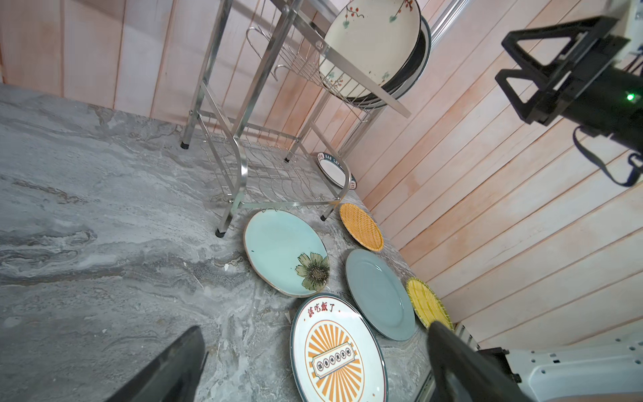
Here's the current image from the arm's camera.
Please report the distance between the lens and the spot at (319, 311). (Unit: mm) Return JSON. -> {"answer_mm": 411}
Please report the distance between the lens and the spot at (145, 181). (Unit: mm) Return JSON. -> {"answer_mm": 387}
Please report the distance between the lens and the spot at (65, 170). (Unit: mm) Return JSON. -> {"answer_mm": 325}
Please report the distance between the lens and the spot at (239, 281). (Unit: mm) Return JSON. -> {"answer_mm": 369}
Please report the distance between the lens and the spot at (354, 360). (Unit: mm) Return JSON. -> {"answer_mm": 396}
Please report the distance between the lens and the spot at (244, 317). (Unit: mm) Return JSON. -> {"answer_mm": 337}
